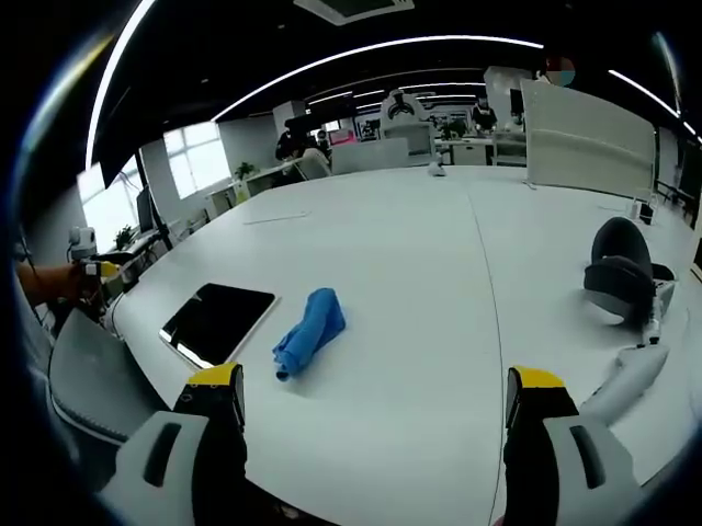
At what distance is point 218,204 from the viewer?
13.758ft

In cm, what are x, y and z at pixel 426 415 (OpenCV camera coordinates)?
(4.9, 11.7, 14.7)

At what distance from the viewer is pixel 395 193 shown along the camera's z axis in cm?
68.9

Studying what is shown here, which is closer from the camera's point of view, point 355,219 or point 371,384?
point 371,384

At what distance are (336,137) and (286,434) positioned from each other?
3221mm

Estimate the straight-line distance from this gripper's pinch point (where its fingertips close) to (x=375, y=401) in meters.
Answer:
0.07

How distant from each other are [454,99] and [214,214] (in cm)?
665.3

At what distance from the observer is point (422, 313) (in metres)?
0.25

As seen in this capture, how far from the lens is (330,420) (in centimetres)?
15.7

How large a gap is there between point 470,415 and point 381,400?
0.07 m

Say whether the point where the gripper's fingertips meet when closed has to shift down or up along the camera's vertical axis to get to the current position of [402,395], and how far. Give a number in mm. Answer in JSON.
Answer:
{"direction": "down", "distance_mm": 53}

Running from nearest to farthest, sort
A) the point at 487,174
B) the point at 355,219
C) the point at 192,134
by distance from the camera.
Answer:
the point at 355,219
the point at 487,174
the point at 192,134

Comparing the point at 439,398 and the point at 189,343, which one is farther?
the point at 189,343

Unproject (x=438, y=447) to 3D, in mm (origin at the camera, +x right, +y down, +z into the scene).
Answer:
(54, 132, 121)

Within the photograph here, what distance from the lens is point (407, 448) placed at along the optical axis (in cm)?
12.6

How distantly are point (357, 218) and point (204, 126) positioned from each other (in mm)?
5855

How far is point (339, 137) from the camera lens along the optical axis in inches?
108.33

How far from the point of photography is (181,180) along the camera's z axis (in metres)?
3.55

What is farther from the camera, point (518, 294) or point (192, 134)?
point (192, 134)

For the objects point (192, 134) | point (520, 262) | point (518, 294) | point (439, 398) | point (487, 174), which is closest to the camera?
point (439, 398)

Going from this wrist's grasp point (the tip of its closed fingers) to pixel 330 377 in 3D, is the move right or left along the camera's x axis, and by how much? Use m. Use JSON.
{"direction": "left", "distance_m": 0.042}

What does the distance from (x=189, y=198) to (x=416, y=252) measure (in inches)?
210.57

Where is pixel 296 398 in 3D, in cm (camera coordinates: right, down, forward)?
(-6.1, 12.1, 17.8)

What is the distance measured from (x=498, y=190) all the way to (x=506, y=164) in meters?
2.30

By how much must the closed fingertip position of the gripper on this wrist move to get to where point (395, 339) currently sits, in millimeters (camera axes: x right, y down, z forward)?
(21, 20, 96)

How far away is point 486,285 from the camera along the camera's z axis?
261mm

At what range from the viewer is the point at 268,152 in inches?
209.89
